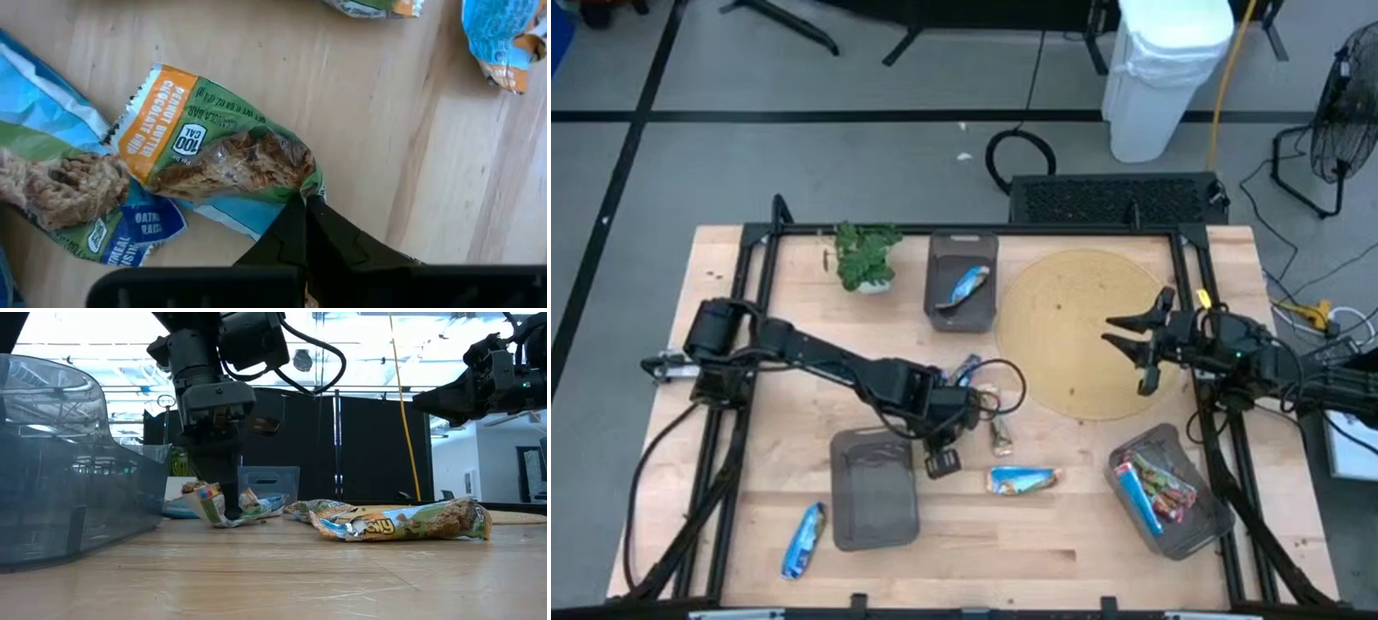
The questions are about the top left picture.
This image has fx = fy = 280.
the green-and-orange granola bar near [224, 160] span across (inches): 1.5
the green-and-orange granola bar near [224, 160] longest dimension (inches): 2.3
direct distance the blue-wrapped bar near [52, 171]–the green-and-orange granola bar near [224, 160] (inches): 2.1
